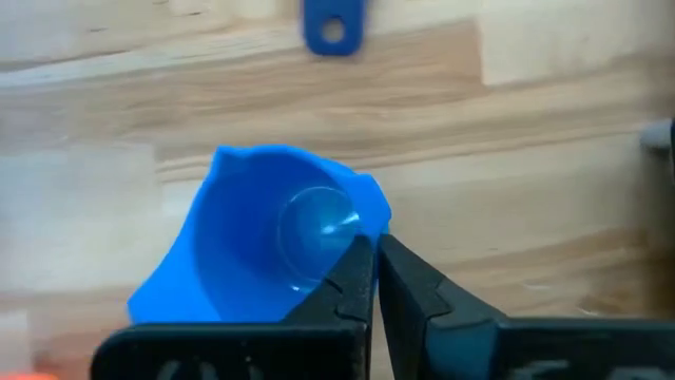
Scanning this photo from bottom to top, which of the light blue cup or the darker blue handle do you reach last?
The darker blue handle
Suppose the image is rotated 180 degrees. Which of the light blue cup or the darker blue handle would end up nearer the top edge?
The light blue cup
